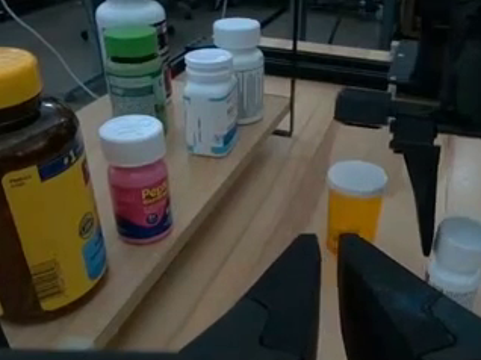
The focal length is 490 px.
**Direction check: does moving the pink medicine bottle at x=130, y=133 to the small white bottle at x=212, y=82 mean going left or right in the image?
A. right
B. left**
A.

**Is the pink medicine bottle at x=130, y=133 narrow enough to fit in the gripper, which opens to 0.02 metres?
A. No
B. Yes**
A.

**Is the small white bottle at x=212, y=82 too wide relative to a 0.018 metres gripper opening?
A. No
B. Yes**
B.

